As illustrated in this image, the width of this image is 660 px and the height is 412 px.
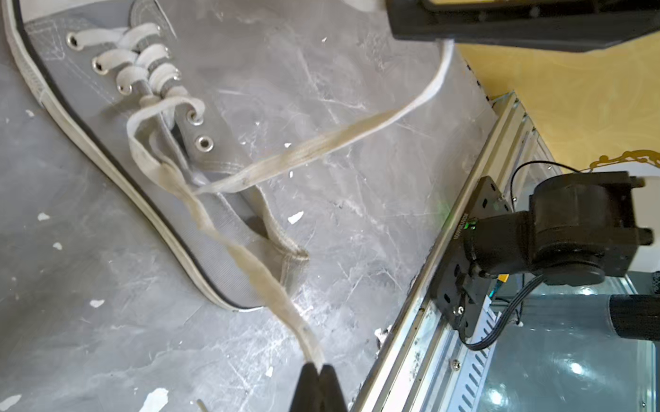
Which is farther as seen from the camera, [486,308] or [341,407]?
[486,308]

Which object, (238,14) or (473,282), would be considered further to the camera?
(473,282)

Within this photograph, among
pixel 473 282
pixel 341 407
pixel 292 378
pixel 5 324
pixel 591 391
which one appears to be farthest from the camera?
pixel 591 391

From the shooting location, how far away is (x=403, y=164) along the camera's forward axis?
36.7cm

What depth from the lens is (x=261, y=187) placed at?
259mm

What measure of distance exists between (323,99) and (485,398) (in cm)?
34.8

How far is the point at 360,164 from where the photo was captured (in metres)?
0.329

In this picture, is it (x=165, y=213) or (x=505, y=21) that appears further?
(x=165, y=213)

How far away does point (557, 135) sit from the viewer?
581mm

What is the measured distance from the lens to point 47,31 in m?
0.166

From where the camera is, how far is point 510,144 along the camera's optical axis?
20.46 inches

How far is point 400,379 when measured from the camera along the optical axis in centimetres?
29.9

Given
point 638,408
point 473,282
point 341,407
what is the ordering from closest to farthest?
1. point 341,407
2. point 473,282
3. point 638,408

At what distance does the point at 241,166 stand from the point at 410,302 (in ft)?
0.750

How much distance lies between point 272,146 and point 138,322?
158 mm

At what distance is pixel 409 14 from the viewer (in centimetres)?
11.9

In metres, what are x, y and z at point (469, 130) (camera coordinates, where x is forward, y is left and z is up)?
(0.464, -0.197, 0.102)

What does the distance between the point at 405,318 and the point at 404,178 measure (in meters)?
0.141

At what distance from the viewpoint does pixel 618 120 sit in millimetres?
520

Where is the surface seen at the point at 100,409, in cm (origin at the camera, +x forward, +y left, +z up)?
(17.4, 13.1, -10.9)

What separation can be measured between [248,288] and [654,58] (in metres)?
0.602

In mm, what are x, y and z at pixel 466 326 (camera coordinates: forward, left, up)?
(348, -144, -120)

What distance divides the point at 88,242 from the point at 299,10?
0.277m
